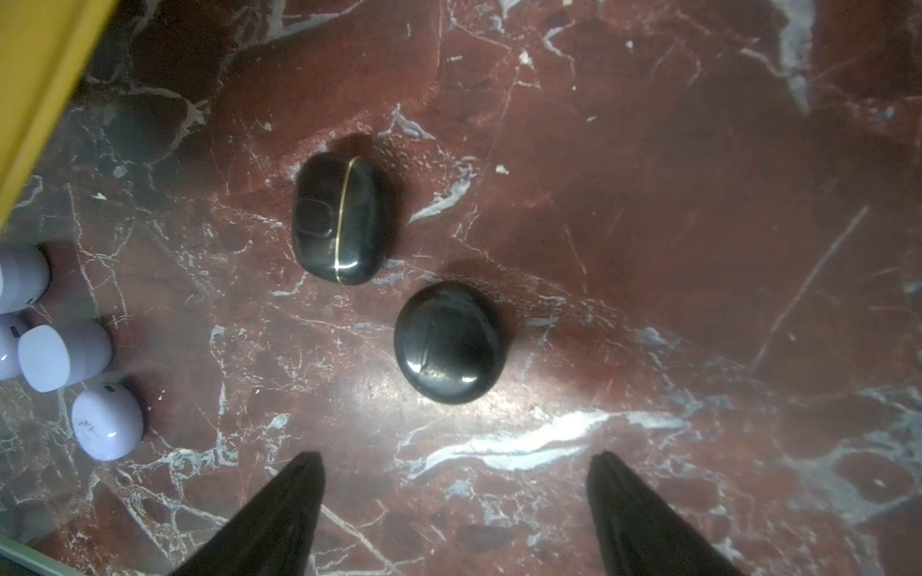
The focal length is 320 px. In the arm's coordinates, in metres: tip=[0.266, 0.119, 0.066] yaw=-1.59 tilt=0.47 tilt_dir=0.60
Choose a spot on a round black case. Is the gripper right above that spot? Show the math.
Round black case: at (449, 342)
Spot straight below the gripper: (489, 389)
Offset right in the picture ≈ -0.012 m
Offset up in the picture ≈ 0.026 m
Picture right, in the arm's axes = (cos(yaw), sin(yaw)) = (cos(-1.59), sin(-1.59)) = (-0.019, -1.000)
Picture up, in the arm's axes = (-sin(yaw), cos(yaw)) = (1.000, -0.019)
Move = offset right × picture right + offset up × picture up = -0.012 × (-0.019, -1.000) + 0.026 × (1.000, -0.019) = (0.026, 0.012) m
Goal = tip + move = (0.266, 0.119) + (0.026, 0.012) = (0.292, 0.131) m
Distance to move = √(0.026² + 0.012²) = 0.029 m
Lined up (within 0.02 m)? 0.029 ≥ 0.02, so no
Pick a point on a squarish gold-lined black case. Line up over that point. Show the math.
Squarish gold-lined black case: at (342, 220)
Spot straight below the gripper: (489, 389)
Offset right in the picture ≈ -0.058 m
Offset up in the picture ≈ 0.072 m
Picture right, in the arm's axes = (cos(yaw), sin(yaw)) = (cos(-1.59), sin(-1.59)) = (-0.019, -1.000)
Picture up, in the arm's axes = (-sin(yaw), cos(yaw)) = (1.000, -0.019)
Move = offset right × picture right + offset up × picture up = -0.058 × (-0.019, -1.000) + 0.072 × (1.000, -0.019) = (0.073, 0.057) m
Goal = tip + move = (0.266, 0.119) + (0.073, 0.057) = (0.339, 0.176) m
Distance to move = √(0.073² + 0.057²) = 0.093 m
Lined up to begin with (within 0.02 m)? 0.093 ≥ 0.02, so no
